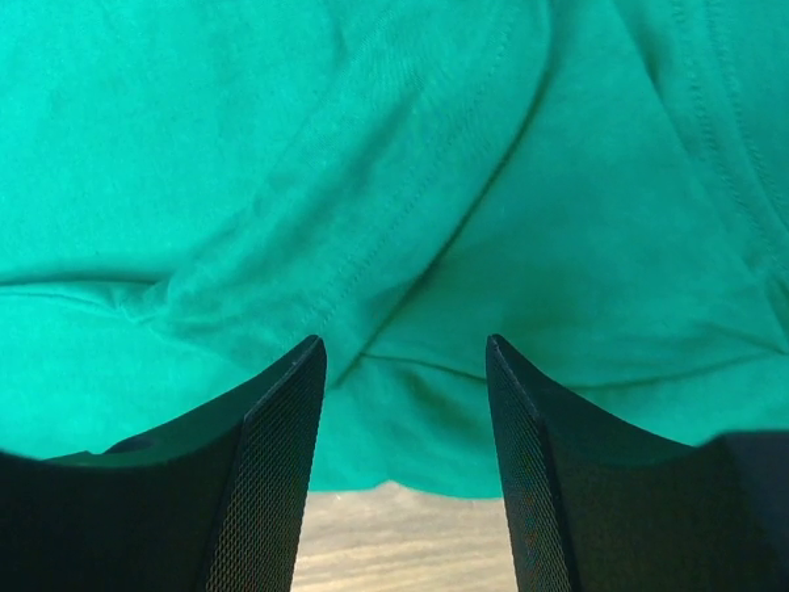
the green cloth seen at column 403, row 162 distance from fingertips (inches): 2
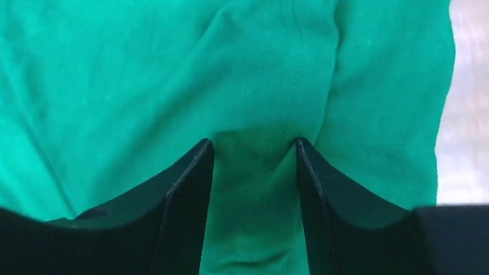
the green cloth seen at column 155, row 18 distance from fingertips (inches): 3
